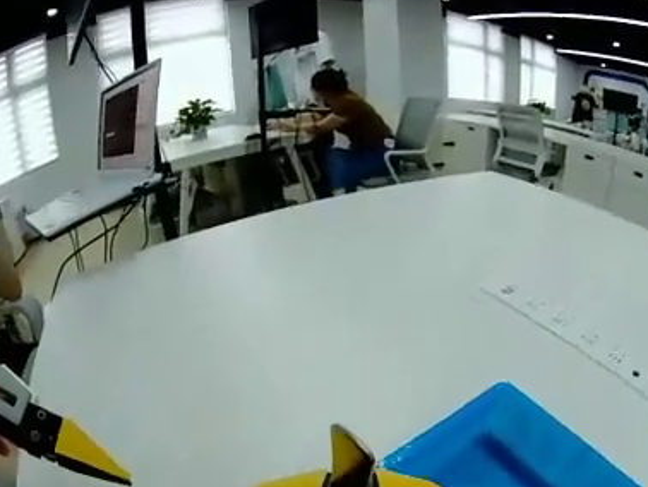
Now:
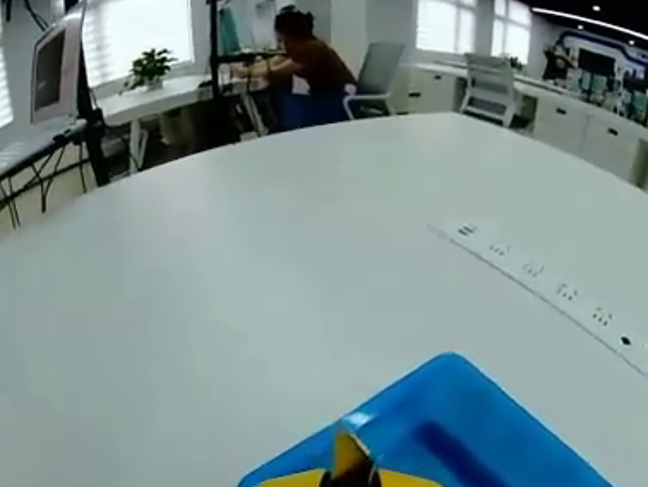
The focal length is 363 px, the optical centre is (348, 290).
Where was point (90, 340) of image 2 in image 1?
[199, 377]
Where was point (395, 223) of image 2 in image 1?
[450, 284]
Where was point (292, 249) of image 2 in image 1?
[368, 306]
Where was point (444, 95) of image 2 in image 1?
[478, 146]
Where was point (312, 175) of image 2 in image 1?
[375, 239]
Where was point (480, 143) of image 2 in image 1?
[516, 203]
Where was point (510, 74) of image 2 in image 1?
[539, 121]
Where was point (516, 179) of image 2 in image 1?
[549, 237]
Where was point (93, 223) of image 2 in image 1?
[178, 274]
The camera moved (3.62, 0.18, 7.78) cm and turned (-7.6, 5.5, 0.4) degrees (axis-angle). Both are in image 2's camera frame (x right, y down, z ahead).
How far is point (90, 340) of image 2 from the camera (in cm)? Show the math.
Match in image 1: (199, 377)
Lens distortion: too large to triangulate
Depth: about 24.1 cm
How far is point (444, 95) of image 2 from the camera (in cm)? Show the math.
Match in image 1: (478, 146)
Lens distortion: too large to triangulate
Depth: about 234.0 cm
